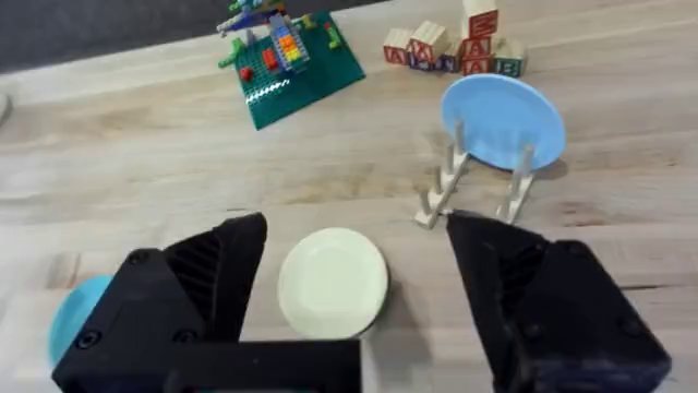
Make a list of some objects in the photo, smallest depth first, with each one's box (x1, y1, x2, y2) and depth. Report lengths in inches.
1. light blue plate: [441, 74, 565, 169]; 14.0 in
2. cream plate: [278, 228, 388, 340]; 15.9 in
3. colorful lego brick: [408, 21, 450, 62]; 17.4 in
4. colorful lego brick: [492, 36, 527, 78]; 17.4 in
5. wooden letter block: [493, 58, 524, 78]; 17.7 in
6. colorful lego brick: [462, 58, 490, 75]; 18.2 in
7. light blue plate: [49, 275, 112, 367]; 18.6 in
8. colorful lego brick: [434, 43, 461, 72]; 18.7 in
9. colorful lego brick: [383, 28, 412, 66]; 19.4 in
10. colorful lego brick: [408, 52, 435, 71]; 19.5 in
11. wooden letter block: [384, 47, 408, 66]; 19.9 in
12. green lego baseplate: [234, 12, 365, 130]; 21.4 in
13. colorful lego brick: [324, 23, 341, 49]; 21.5 in
14. colorful lego brick: [262, 48, 278, 71]; 21.5 in
15. colorful lego brick: [218, 37, 245, 69]; 23.7 in

